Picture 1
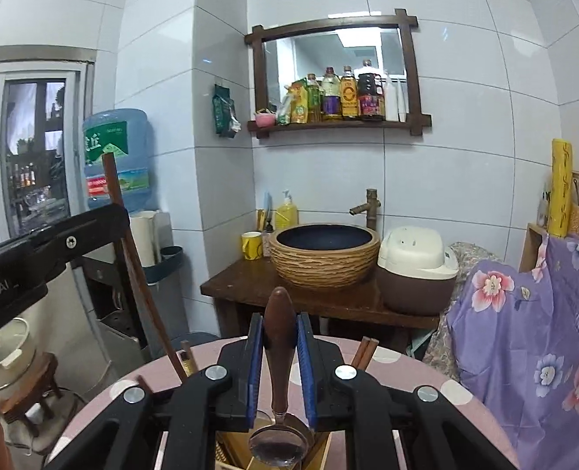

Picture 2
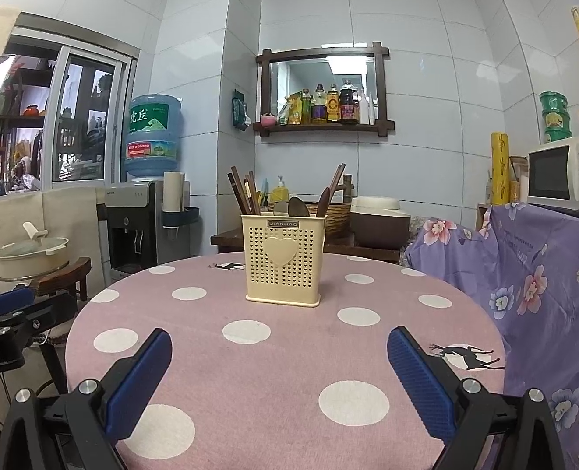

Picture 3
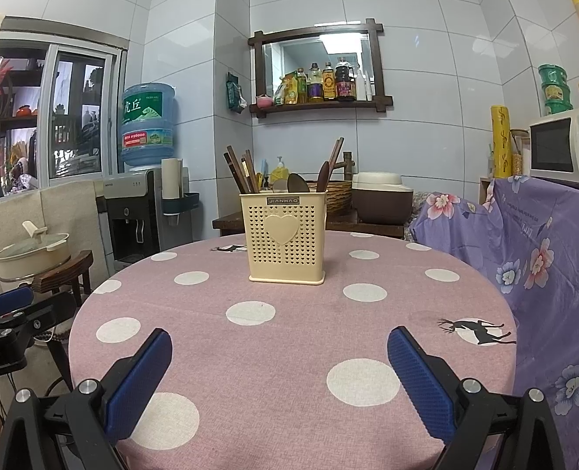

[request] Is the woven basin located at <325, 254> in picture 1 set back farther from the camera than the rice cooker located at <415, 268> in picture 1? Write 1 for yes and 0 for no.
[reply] 1
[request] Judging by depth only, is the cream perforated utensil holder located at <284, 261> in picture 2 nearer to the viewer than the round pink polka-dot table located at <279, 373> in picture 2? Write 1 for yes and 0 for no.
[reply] 0
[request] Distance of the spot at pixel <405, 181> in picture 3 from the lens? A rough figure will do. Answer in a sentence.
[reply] The depth of the spot at pixel <405, 181> in picture 3 is 131 cm.
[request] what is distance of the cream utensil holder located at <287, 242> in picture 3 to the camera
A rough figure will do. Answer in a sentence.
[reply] The cream utensil holder located at <287, 242> in picture 3 sits 44 cm from the camera.
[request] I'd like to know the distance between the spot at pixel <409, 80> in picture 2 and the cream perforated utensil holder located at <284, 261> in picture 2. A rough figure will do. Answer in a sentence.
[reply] The real-world distance between the spot at pixel <409, 80> in picture 2 and the cream perforated utensil holder located at <284, 261> in picture 2 is approximately 137 cm.
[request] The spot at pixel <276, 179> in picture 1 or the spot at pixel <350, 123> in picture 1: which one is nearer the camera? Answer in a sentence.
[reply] Depth-wise, of the spot at pixel <276, 179> in picture 1 and the spot at pixel <350, 123> in picture 1, the nearer is the spot at pixel <350, 123> in picture 1.
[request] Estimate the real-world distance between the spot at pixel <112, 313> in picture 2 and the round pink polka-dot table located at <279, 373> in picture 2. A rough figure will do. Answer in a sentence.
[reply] In the real scene, the spot at pixel <112, 313> in picture 2 and the round pink polka-dot table located at <279, 373> in picture 2 are separated by 31 cm, point to point.
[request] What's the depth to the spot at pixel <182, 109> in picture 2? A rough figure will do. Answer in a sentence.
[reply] The estimated depth of the spot at pixel <182, 109> in picture 2 from the camera is 118 cm.
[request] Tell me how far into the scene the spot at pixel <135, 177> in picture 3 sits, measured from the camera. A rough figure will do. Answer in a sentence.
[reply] The depth of the spot at pixel <135, 177> in picture 3 is 96 cm.
